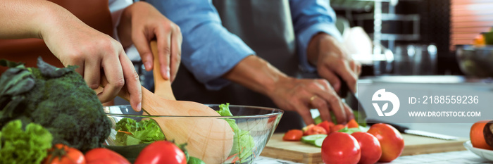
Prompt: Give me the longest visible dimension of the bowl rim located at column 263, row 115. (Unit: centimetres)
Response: about 23.6 centimetres

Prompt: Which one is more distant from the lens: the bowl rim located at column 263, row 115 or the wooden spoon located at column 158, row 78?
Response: the wooden spoon

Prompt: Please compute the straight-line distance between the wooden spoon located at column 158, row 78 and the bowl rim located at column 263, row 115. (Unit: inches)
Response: about 12.9 inches

